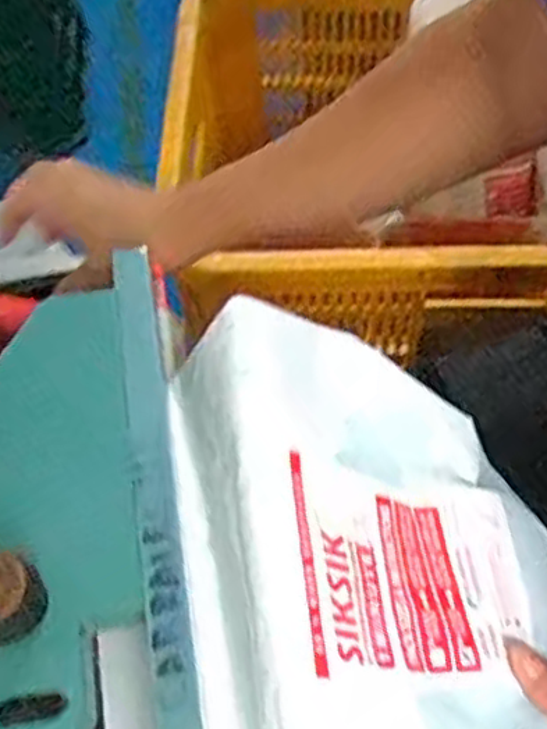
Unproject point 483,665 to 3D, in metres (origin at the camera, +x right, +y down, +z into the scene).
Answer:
(0.092, 0.131, 0.352)

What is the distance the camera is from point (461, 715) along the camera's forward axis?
0.335 meters

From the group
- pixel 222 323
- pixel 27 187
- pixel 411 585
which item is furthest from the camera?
pixel 27 187

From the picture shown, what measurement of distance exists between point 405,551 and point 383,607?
0.118 ft

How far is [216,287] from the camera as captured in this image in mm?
698

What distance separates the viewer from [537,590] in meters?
0.383

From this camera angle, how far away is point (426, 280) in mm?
655

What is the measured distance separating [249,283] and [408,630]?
383 mm

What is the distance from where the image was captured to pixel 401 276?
0.653 metres

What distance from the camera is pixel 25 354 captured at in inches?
16.42

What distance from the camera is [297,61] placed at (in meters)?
0.903

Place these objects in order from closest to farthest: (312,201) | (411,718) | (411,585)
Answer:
(411,718), (411,585), (312,201)

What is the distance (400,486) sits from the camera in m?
0.396

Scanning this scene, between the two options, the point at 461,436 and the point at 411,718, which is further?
the point at 461,436

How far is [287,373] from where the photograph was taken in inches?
15.17

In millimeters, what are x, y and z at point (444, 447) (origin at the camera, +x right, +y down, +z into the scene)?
(85, 42, 415)

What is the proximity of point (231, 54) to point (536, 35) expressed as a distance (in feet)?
1.581

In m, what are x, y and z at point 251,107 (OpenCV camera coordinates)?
(-0.020, -0.254, 0.903)

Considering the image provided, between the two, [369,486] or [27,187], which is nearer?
[369,486]

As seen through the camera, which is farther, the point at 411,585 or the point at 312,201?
the point at 312,201

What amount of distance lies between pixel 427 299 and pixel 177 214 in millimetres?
234

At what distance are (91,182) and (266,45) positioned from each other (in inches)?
15.32

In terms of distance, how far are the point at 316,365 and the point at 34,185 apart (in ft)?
0.895
